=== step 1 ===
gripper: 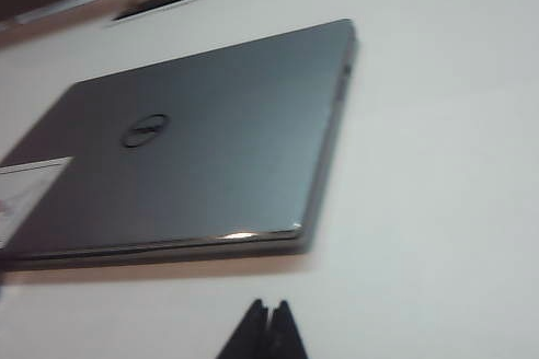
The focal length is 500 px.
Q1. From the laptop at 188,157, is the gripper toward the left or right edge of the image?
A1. Right

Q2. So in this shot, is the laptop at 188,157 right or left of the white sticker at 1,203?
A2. Right

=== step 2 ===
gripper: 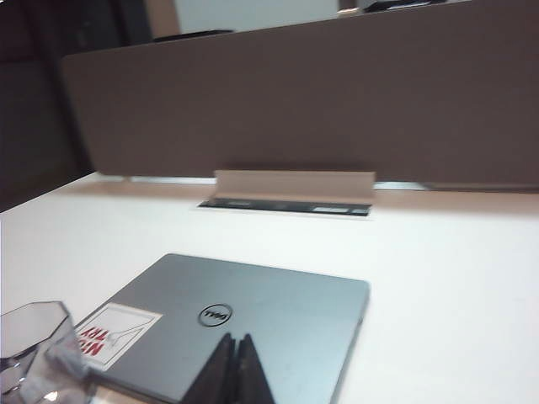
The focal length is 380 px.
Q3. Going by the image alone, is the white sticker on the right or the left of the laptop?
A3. Left

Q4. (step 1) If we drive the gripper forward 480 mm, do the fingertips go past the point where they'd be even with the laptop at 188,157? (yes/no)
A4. Yes

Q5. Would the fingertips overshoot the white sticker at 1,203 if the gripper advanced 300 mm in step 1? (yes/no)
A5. Yes

